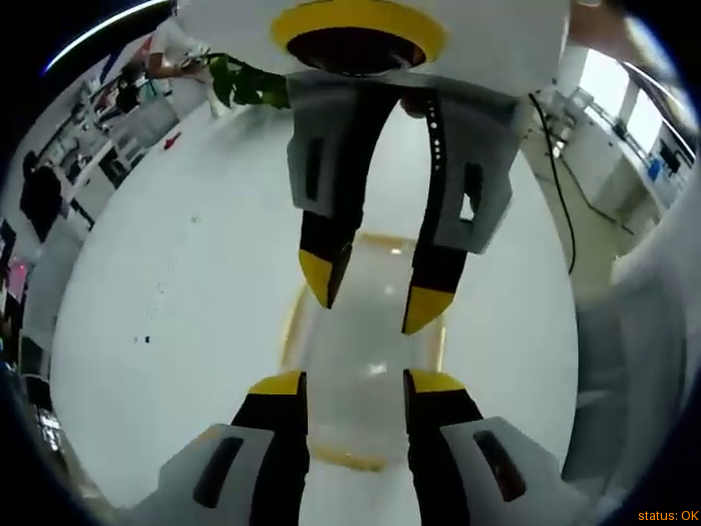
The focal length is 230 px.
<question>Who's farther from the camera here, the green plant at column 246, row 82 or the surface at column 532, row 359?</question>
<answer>green plant at column 246, row 82</answer>
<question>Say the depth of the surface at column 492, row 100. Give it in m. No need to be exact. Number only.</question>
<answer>0.05</answer>
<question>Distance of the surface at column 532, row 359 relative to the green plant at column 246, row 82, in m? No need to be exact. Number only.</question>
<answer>0.66</answer>
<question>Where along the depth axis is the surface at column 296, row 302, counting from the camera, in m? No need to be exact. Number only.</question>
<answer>0.24</answer>
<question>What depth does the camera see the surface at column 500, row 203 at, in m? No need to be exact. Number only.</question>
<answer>0.07</answer>
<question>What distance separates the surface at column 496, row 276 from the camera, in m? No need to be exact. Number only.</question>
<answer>0.25</answer>
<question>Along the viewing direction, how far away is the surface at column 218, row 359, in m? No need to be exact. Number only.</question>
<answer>0.21</answer>
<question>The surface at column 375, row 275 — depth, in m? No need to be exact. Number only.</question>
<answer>0.25</answer>
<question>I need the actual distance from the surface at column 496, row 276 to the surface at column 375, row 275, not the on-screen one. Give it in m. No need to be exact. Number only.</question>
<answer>0.15</answer>
